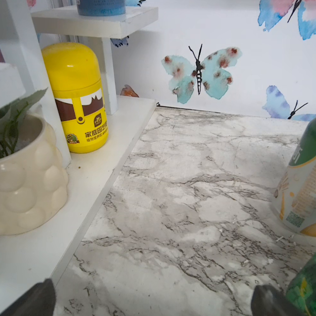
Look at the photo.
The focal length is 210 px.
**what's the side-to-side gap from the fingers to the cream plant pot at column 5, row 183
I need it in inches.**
left by 4.6

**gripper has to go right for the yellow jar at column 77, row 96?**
No

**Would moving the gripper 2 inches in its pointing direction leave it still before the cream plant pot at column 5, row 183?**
Yes

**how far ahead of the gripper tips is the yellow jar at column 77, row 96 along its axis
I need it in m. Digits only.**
0.201

